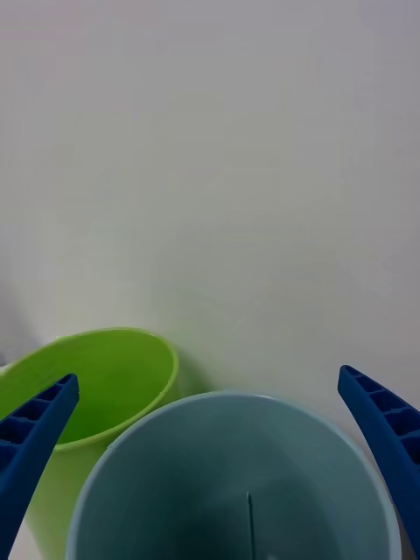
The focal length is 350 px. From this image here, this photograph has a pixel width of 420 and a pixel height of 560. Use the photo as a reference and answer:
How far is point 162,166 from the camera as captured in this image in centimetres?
29.4

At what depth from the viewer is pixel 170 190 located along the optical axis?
296 mm

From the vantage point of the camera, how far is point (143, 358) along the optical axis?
0.369 metres

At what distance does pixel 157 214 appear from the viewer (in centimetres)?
31.9

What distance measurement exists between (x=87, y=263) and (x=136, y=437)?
275mm

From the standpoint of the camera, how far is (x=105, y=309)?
458mm

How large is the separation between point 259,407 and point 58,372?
22.7 cm

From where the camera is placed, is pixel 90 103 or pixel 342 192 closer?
pixel 342 192

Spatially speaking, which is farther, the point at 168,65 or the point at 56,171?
the point at 56,171

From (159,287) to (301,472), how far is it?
0.679 feet

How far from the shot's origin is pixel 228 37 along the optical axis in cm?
21.3

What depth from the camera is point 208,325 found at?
1.045 feet

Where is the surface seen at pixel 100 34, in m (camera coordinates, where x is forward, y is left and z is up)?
(0.296, 0.093, 0.217)

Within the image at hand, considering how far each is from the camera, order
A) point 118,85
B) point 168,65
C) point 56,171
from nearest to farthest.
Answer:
point 168,65, point 118,85, point 56,171

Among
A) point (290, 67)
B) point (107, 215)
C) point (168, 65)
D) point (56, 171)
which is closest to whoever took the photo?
point (290, 67)

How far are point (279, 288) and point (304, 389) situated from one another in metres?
0.084

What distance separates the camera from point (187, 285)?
0.322m

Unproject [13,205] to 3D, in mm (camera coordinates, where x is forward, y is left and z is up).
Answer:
(572, 324, 130)

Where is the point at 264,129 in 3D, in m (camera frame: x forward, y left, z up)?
(0.216, -0.037, 0.097)

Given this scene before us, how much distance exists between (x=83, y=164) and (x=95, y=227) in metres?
0.071

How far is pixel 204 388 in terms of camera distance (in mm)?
362

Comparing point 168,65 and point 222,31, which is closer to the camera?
point 222,31

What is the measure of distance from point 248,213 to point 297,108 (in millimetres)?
75
